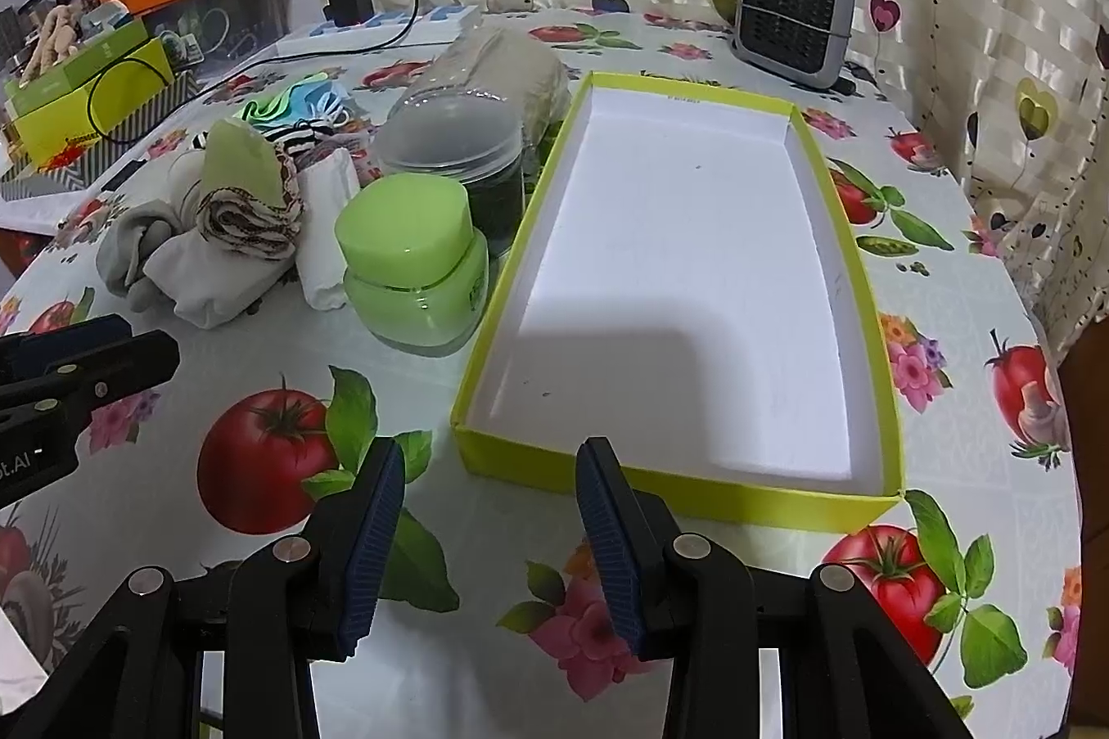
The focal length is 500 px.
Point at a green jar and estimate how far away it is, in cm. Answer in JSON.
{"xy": [413, 250], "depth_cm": 16.8}
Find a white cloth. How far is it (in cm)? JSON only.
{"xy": [326, 183], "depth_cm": 25.8}
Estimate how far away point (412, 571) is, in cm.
15.3
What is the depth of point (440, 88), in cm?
24.9
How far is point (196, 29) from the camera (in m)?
0.541
